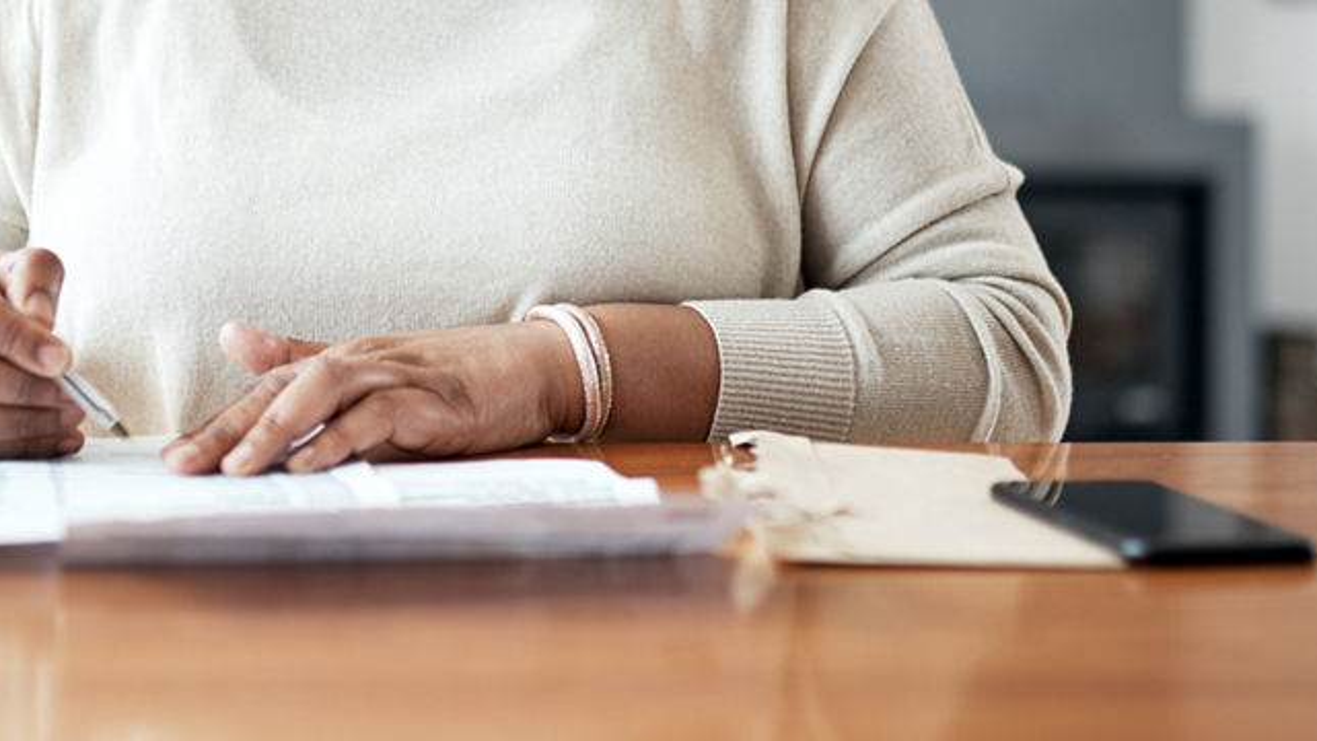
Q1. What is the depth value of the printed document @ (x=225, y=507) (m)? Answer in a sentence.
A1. The camera is separated from the printed document @ (x=225, y=507) by 0.88 metres.

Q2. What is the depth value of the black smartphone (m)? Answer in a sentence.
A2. The camera is separated from the black smartphone by 0.88 metres.

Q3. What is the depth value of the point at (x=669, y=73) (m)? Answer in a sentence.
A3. The camera is separated from the point at (x=669, y=73) by 1.44 metres.

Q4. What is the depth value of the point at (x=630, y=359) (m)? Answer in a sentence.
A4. The camera is separated from the point at (x=630, y=359) by 1.19 metres.

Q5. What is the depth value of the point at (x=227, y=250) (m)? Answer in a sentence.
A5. The camera is separated from the point at (x=227, y=250) by 1.40 metres.

